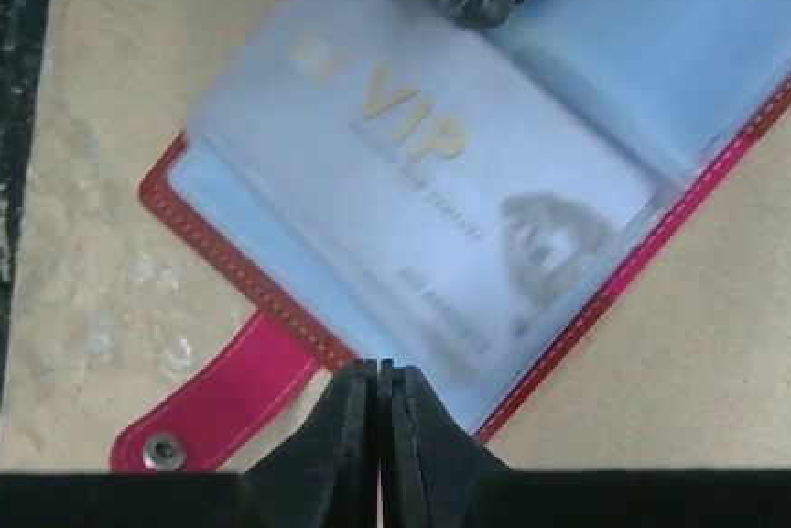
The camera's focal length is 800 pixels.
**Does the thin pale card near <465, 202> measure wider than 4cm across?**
Yep

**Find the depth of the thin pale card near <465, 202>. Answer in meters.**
Looks like 0.175m.

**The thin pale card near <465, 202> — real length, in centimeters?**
I'd guess 9.1cm.

